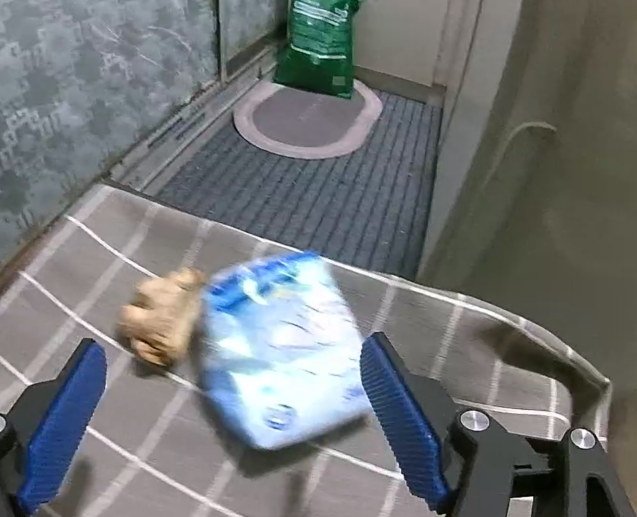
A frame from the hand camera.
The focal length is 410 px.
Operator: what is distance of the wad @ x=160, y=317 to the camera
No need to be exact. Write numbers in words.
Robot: one hundred sixty-four millimetres
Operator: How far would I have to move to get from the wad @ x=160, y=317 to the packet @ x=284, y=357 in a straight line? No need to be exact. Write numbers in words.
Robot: fifty-five millimetres
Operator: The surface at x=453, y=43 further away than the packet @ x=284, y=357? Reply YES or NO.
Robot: YES
